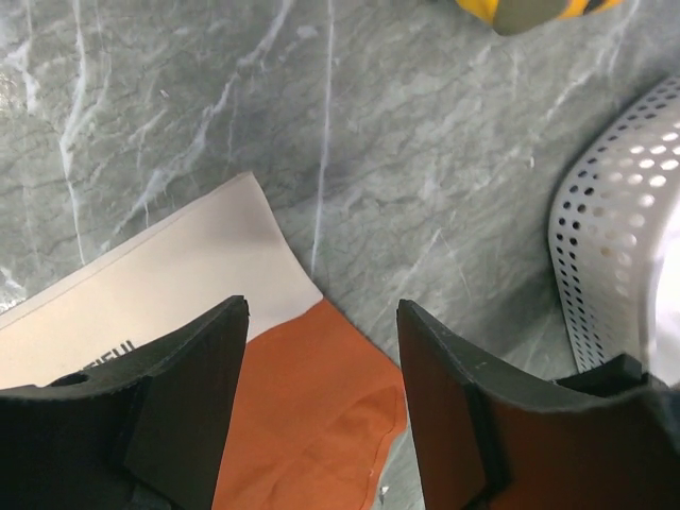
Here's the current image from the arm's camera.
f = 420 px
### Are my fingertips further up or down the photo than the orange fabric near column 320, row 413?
The fingertips are further up in the photo.

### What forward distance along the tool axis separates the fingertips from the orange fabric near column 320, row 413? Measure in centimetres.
Close to 0.7 cm.

